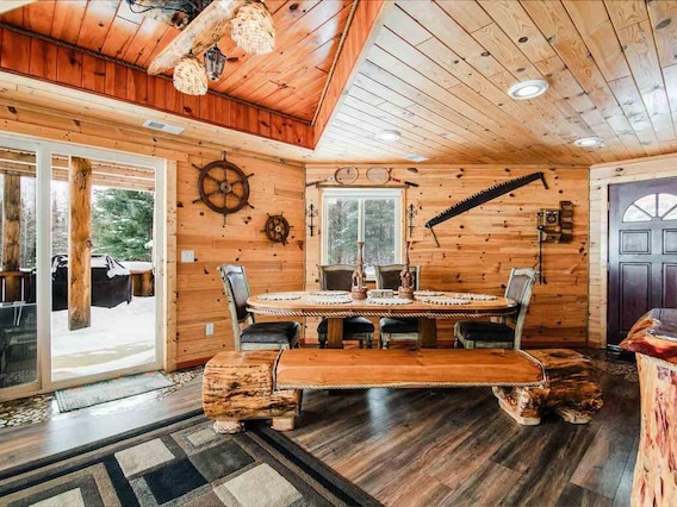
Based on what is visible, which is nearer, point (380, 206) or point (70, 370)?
point (70, 370)

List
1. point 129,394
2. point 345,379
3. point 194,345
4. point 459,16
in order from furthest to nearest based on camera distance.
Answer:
point 194,345
point 129,394
point 345,379
point 459,16

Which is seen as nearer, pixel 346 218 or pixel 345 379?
pixel 345 379

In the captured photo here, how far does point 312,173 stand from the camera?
4232mm

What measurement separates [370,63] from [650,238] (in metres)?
3.87

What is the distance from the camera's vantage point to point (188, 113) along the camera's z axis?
2.85 metres

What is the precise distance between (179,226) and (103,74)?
1370 millimetres

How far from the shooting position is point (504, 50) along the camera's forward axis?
181cm

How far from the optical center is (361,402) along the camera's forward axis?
2511 millimetres

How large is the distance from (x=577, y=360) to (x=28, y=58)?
4.14 m

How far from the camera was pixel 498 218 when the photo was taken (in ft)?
13.5

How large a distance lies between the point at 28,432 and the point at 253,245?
2.31 m

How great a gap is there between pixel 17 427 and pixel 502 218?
4.83 metres

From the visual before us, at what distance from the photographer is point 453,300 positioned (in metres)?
2.58

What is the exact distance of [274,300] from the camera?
2.62m

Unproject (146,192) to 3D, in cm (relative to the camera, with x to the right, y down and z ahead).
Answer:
(-191, -61, 339)

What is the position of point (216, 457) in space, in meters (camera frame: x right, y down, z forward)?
(-0.67, 1.13, 1.86)

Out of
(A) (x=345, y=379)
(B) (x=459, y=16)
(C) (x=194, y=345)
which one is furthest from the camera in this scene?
(C) (x=194, y=345)

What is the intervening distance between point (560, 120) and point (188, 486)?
3629 millimetres

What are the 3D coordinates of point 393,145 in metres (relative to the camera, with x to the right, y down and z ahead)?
(0.60, -1.15, 3.51)

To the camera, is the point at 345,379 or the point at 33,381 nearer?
the point at 345,379

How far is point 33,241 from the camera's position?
276cm

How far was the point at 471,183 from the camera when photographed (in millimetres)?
4140
